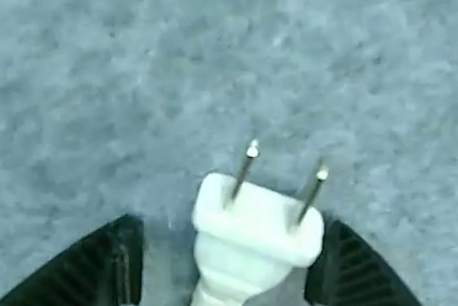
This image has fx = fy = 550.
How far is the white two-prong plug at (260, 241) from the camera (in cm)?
10.7
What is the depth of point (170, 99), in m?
0.099
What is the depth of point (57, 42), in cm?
9.4
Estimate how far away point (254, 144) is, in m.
0.104
